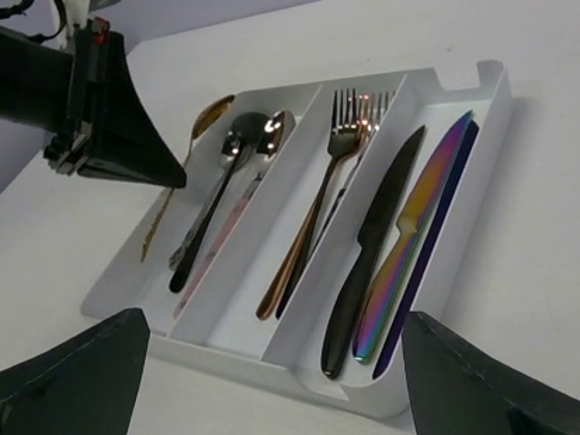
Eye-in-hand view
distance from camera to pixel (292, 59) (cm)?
62.1 cm

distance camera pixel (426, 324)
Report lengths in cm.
12.9 cm

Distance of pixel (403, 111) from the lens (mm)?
429 mm

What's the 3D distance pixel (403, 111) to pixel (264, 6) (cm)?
39.0 cm

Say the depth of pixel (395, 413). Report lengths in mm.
282 mm

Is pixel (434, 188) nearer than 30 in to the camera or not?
yep

